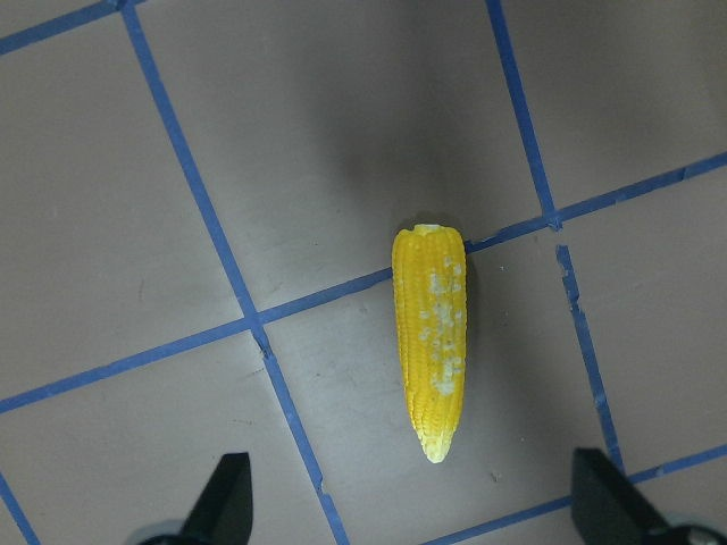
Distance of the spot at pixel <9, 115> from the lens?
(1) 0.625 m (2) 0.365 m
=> (2)
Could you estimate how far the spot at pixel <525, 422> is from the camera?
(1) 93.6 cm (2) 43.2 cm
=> (2)
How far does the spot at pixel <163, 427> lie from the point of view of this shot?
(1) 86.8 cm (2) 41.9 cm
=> (2)
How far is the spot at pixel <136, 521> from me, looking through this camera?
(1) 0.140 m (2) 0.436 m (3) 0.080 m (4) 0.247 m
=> (2)
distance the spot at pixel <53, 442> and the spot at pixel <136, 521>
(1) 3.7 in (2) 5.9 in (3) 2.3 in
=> (1)
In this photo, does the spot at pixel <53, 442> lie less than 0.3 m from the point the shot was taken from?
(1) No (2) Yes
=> (1)
